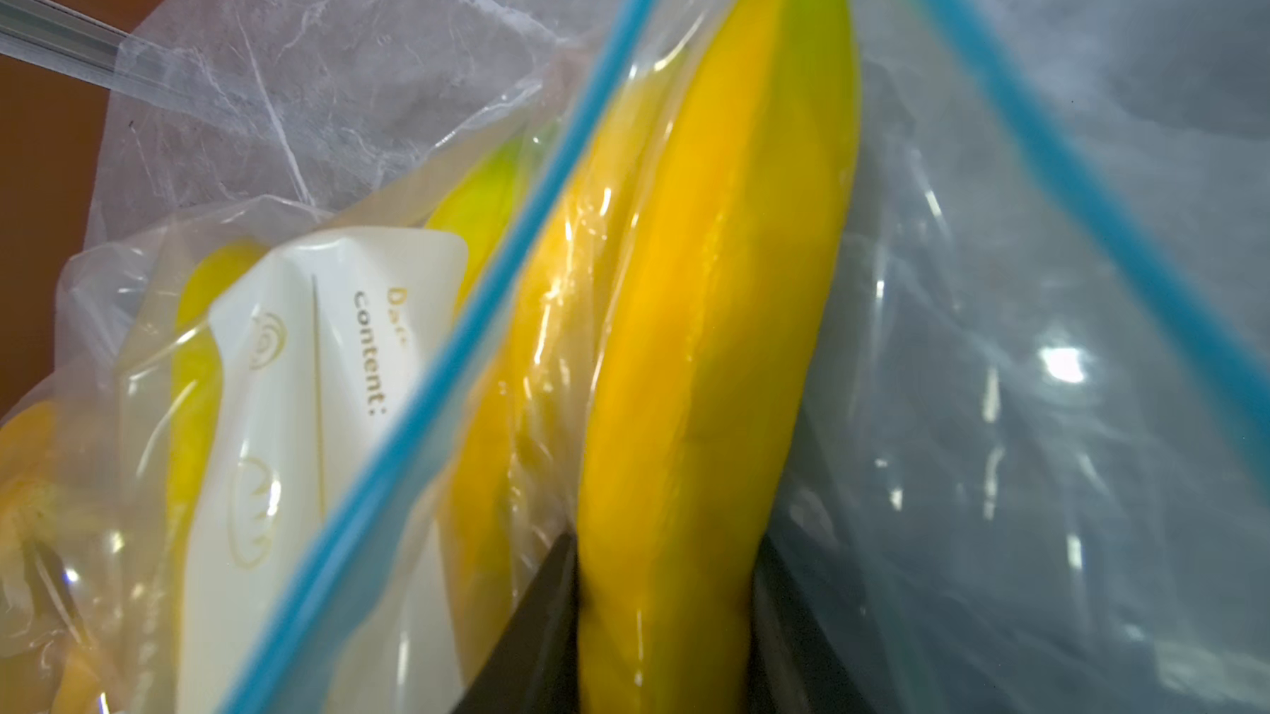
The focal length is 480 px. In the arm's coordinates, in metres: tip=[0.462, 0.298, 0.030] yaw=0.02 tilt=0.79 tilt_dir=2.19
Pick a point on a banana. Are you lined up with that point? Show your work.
Banana: pixel (723, 289)
Spot straight below the gripper: (704, 533)
Error right in the picture ~ 0.022 m
Error up in the picture ~ 0.046 m
Picture right, in the arm's axes = (cos(yaw), sin(yaw)) = (cos(0.02), sin(0.02)) = (1.000, 0.020)
Picture up, in the arm's axes = (-sin(yaw), cos(yaw)) = (-0.020, 1.000)
Move = error right * picture right + error up * picture up = 0.022 * (1.000, 0.020) + 0.046 * (-0.020, 1.000) = (0.021, 0.046) m
New position = tip + move = (0.462, 0.298) + (0.021, 0.046) = (0.483, 0.344) m
Length of the move = sqrt(0.021**2 + 0.046**2) = 0.051 m
Lined up (within 0.02 m)? 0.051 >= 0.02, so no
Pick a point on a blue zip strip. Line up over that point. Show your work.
Blue zip strip: pixel (1082, 201)
Spot straight below the gripper: (704, 533)
Error right in the picture ~ 0.073 m
Error up in the picture ~ 0.064 m
Picture right, in the arm's axes = (cos(yaw), sin(yaw)) = (cos(0.02), sin(0.02)) = (1.000, 0.020)
Picture up, in the arm's axes = (-sin(yaw), cos(yaw)) = (-0.020, 1.000)
Move = error right * picture right + error up * picture up = 0.073 * (1.000, 0.020) + 0.064 * (-0.020, 1.000) = (0.072, 0.065) m
New position = tip + move = (0.462, 0.298) + (0.072, 0.065) = (0.534, 0.363) m
Length of the move = sqrt(0.072**2 + 0.065**2) = 0.097 m
Lined up to begin with (within 0.02 m)? 0.097 >= 0.02, so no
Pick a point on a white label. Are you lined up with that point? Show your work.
White label: pixel (332, 324)
Spot straight below the gripper: (704, 533)
Error right in the picture ~ -0.082 m
Error up in the picture ~ 0.045 m
Picture right, in the arm's axes = (cos(yaw), sin(yaw)) = (cos(0.02), sin(0.02)) = (1.000, 0.020)
Picture up, in the arm's axes = (-sin(yaw), cos(yaw)) = (-0.020, 1.000)
Move = error right * picture right + error up * picture up = -0.082 * (1.000, 0.020) + 0.045 * (-0.020, 1.000) = (-0.083, 0.043) m
New position = tip + move = (0.462, 0.298) + (-0.083, 0.043) = (0.379, 0.341) m
Length of the move = sqrt((-0.083)**2 + 0.043**2) = 0.093 m
Lined up (within 0.02 m)? 0.093 >= 0.02, so no
